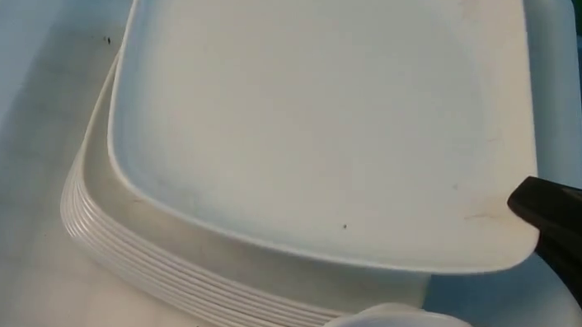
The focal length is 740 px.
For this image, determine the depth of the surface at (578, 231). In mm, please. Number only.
379
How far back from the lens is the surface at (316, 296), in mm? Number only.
454
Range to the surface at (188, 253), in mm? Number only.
435
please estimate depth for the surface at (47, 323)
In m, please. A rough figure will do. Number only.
0.46
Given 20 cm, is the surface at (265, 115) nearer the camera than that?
no
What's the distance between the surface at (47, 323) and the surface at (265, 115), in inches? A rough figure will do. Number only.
7
